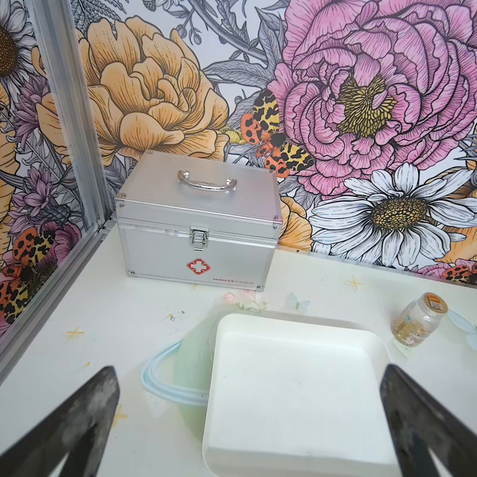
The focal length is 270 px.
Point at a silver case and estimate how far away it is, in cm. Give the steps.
Pixel: (169, 214)
Endpoints: (117, 210), (280, 229)
Size in the image = √((280 - 117)² + (229 - 210)²) = 164 px
Physical size ≈ 24.7 cm
Depth = focal length · physical size / size in the image = 270 · 24.7 / 164 = 40.7 cm
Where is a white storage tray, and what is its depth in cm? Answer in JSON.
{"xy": [297, 418], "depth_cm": 36.8}
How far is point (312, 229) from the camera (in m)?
0.60
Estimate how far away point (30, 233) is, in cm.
44.3
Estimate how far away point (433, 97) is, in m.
0.42
